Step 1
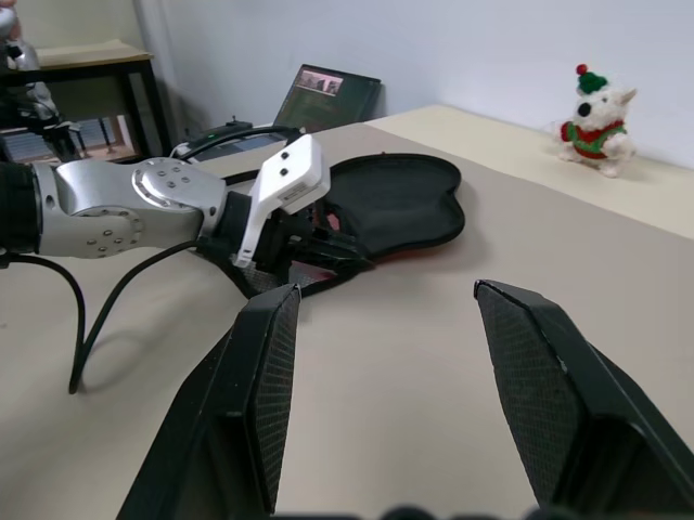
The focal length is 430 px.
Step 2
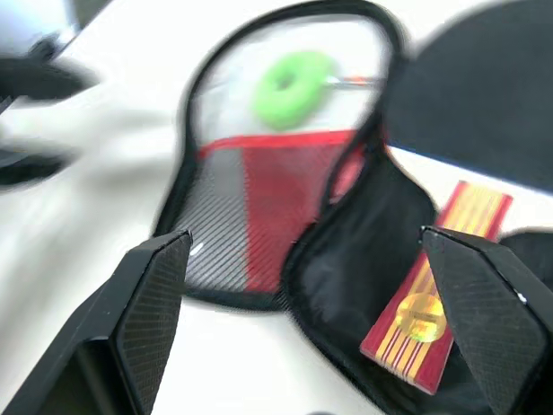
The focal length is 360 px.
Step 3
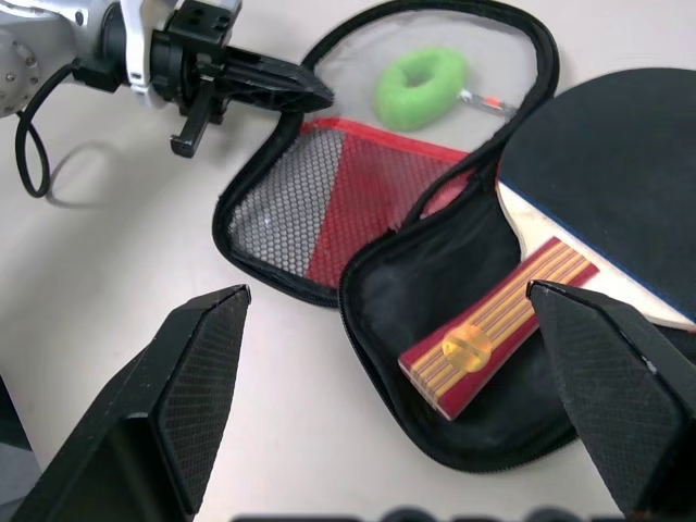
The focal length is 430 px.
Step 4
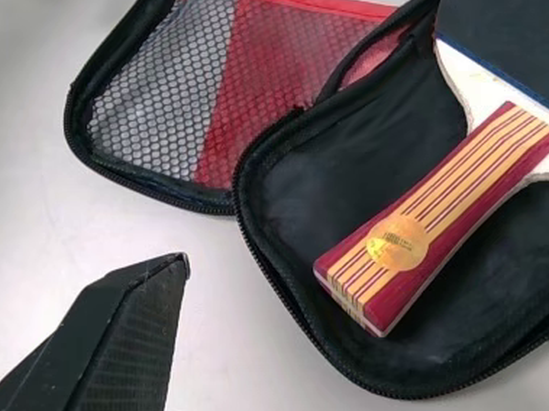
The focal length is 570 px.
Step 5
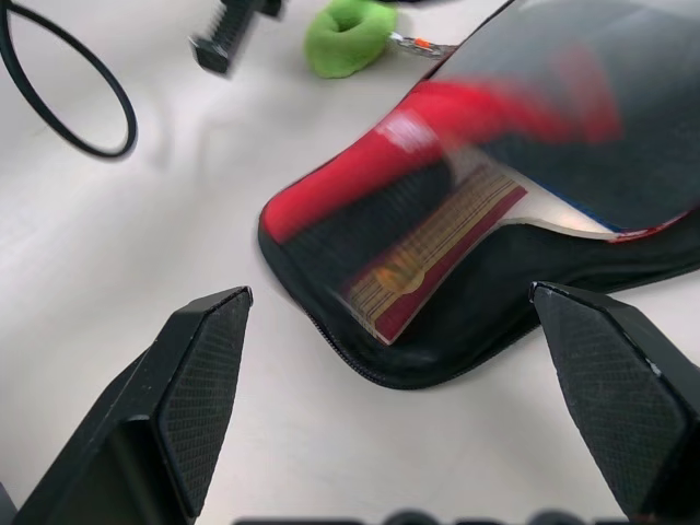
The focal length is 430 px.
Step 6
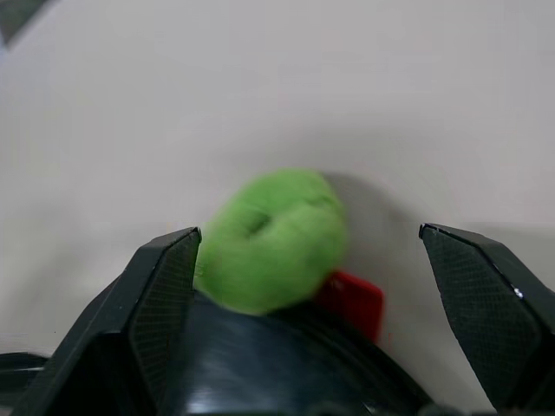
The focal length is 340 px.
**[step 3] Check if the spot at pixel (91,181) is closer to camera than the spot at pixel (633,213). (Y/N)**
N

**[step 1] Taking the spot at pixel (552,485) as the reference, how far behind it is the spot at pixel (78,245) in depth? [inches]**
It's 8.2 inches deeper.

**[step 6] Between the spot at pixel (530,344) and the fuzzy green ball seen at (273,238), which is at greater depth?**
The fuzzy green ball seen at (273,238) is farther.

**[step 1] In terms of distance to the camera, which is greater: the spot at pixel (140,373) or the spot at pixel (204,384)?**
Probably the spot at pixel (140,373).

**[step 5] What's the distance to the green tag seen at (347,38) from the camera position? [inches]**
11.2 inches.

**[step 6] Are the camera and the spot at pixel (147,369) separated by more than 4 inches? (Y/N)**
N

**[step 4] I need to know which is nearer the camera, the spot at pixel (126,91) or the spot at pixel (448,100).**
The spot at pixel (448,100) is closer to the camera.

